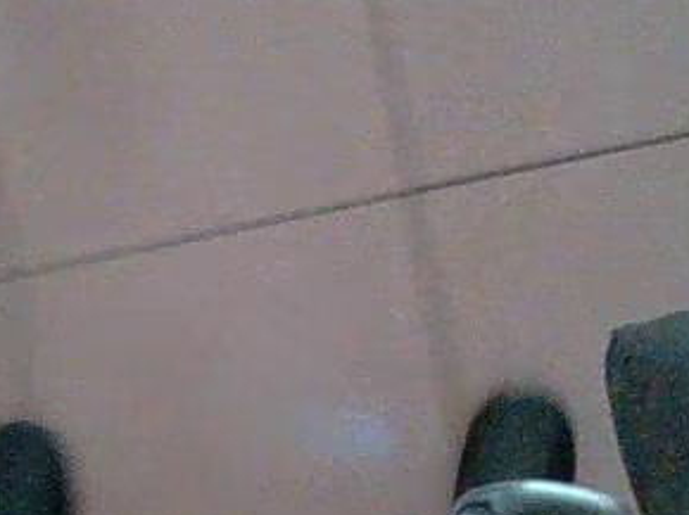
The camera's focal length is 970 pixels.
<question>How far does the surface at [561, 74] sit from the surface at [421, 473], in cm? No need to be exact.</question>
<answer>Approx. 29 cm.</answer>
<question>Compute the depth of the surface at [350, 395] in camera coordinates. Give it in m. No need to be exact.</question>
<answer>Approx. 0.67 m.</answer>
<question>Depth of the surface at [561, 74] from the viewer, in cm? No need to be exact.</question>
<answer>Approx. 67 cm.</answer>
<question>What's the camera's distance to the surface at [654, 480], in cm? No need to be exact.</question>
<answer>Approx. 9 cm.</answer>
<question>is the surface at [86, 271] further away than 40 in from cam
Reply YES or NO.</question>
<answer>NO.</answer>
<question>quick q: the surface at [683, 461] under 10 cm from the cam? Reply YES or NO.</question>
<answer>YES.</answer>
